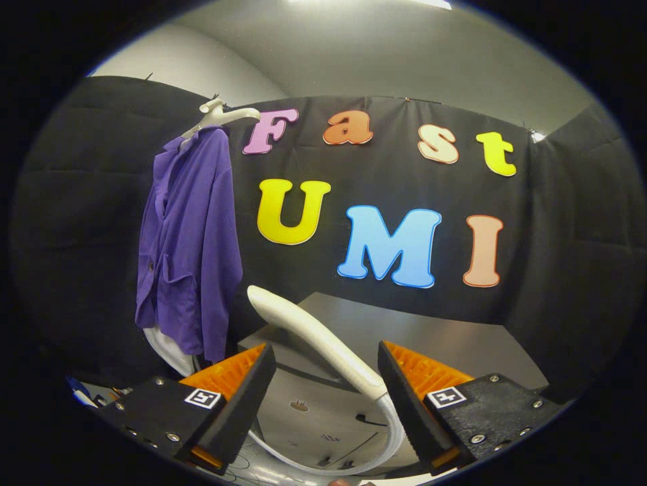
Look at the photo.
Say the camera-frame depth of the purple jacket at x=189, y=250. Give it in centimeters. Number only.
36.2

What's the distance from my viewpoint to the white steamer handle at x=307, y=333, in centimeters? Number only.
24.7

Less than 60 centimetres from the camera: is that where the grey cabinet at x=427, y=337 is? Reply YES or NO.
YES

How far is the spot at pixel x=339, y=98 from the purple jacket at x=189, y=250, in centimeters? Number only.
102.6

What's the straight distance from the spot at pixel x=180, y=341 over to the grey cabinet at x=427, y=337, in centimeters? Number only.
49.3

